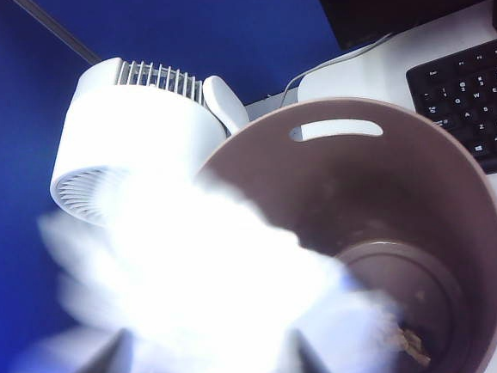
<question>How far apart are the fingertips and the white fan seen at column 110, row 133? Give it in m. Just the number.</question>
<answer>0.341</answer>
